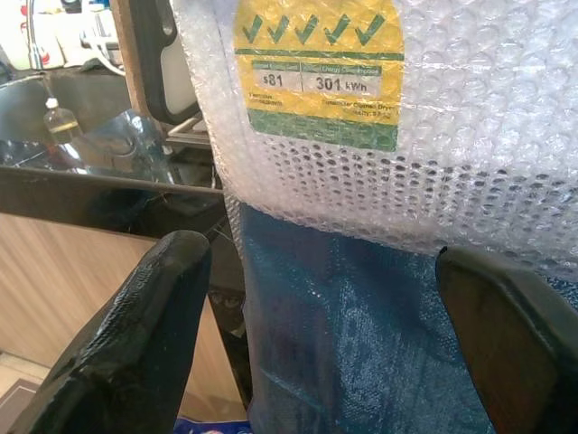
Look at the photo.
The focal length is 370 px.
**Question:** Find the real distance, not the image one, between the blue wrapping at (361, 316) and the yellow energy label at (316, 71). Report lengths in inches. Digits only.
**Answer:** 7.0

**Question:** Find the real distance, not the image one, between the surface at (26, 269) and the surface at (264, 419). Report lengths in inches. Digits only.
**Answer:** 22.3

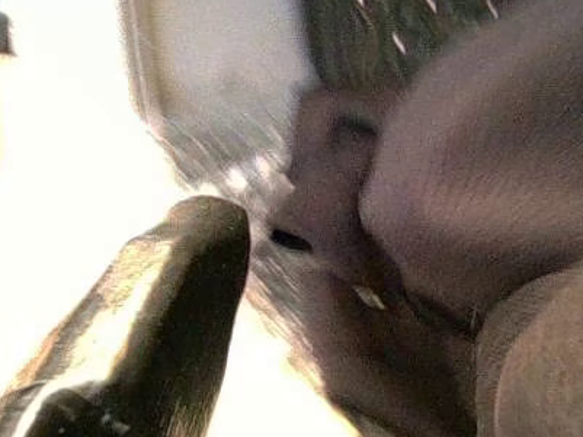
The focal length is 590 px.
**Question:** Find the real distance, not the image one, between the surface at (185, 222) and the surface at (237, 82). Report lengths in inches. Digits only.
**Answer:** 7.0

**Question:** Find the real distance, not the image one, between the surface at (160, 55) and the surface at (208, 378). Report lengths in inches. Digits only.
**Answer:** 6.8

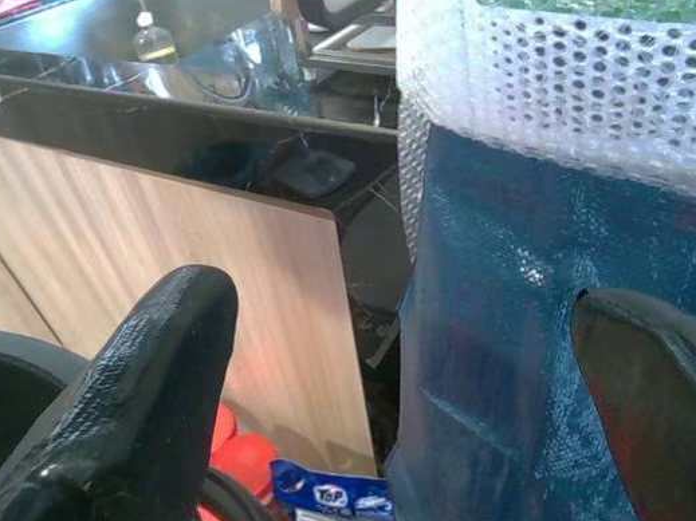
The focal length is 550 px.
**Question:** Find the real distance, not the image one, between the surface at (508, 216) and the wooden cabinet panel at (125, 273). Report lengths in inches. Digits only.
**Answer:** 27.2

**Question:** Find the real distance, not the image one, between the surface at (141, 35) and the surface at (440, 439). Report lengths in inches. Digits only.
**Answer:** 43.2

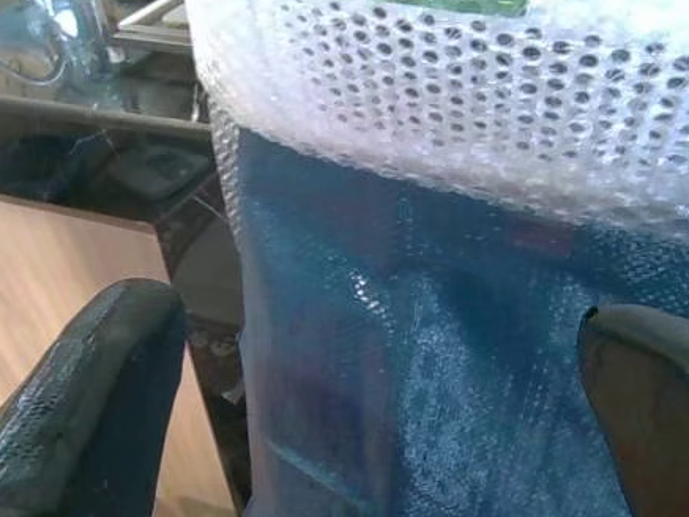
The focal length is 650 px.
**Question:** Find the real distance, not the image one, between the surface at (393, 177) and the blue sheet at (448, 399). Report lengths in inches. Digits only.
**Answer:** 4.3

**Question:** Find the real distance, not the image one, between the surface at (394, 60) and the surface at (0, 462). Report lengths in inches. Digits only.
**Answer:** 6.4

